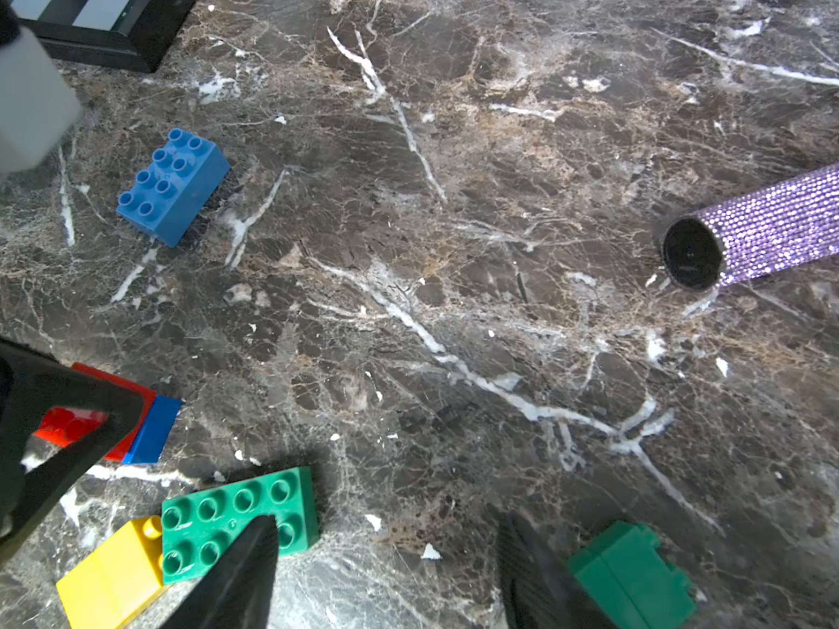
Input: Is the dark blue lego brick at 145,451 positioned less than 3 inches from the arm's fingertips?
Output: No
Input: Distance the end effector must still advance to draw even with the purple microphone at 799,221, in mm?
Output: ~99 millimeters
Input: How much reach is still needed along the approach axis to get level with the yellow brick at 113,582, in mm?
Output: ~32 millimeters
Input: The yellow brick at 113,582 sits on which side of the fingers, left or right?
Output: Left
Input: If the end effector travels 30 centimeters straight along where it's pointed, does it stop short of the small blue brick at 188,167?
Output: No
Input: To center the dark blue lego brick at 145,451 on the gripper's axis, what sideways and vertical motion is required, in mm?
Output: Left: 115 millimeters / down: 41 millimeters
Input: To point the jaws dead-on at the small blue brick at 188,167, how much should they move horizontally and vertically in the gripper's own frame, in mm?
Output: Left: 117 millimeters / up: 70 millimeters
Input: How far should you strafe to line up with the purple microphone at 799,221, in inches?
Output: Right: 7.2 inches
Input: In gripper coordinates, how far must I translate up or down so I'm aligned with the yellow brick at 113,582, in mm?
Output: Down: 79 millimeters
